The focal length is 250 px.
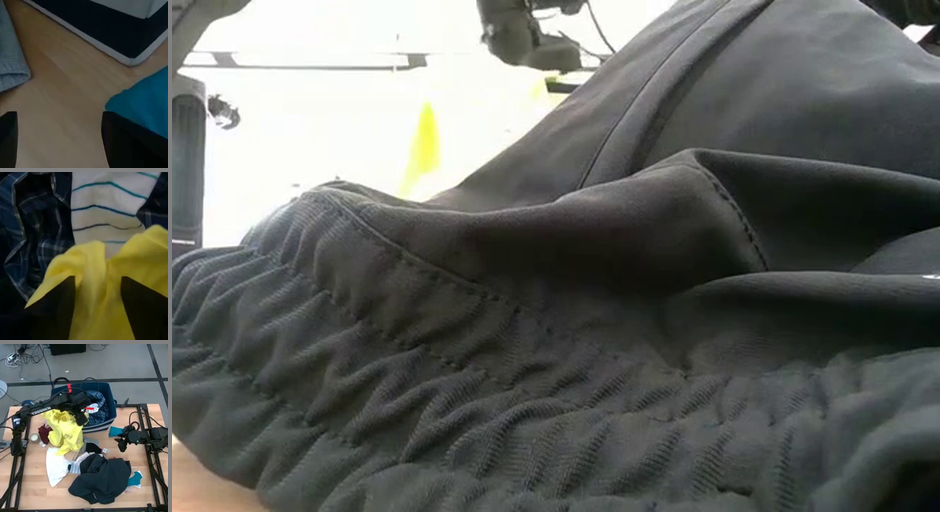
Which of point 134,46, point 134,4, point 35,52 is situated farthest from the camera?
point 35,52

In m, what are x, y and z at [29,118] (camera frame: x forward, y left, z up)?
(0.242, 0.055, -0.034)

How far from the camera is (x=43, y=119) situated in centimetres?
24.2

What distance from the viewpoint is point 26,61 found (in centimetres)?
27.3

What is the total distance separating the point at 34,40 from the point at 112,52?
0.303 feet

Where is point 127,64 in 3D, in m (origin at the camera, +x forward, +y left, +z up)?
(0.259, -0.042, 0.019)

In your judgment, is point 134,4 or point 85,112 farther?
point 85,112

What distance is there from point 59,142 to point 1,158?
0.534ft

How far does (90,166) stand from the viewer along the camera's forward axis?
0.727ft

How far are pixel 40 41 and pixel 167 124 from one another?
0.527 feet

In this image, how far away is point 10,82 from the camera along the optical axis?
24.9 centimetres

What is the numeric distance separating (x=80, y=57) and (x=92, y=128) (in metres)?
0.081

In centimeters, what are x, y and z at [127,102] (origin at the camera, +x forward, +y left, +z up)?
(22.0, -3.5, -1.5)

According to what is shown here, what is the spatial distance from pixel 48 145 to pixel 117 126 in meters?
0.151

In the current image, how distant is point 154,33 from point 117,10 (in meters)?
0.050

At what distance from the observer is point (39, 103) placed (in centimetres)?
24.9

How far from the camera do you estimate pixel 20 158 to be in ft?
0.735

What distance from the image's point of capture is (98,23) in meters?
0.224

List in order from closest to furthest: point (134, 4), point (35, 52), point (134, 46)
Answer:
point (134, 4)
point (134, 46)
point (35, 52)

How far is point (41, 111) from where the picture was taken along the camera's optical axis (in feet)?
0.805

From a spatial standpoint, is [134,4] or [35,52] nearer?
[134,4]

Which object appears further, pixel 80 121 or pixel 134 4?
pixel 80 121

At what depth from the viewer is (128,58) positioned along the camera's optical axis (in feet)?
0.798
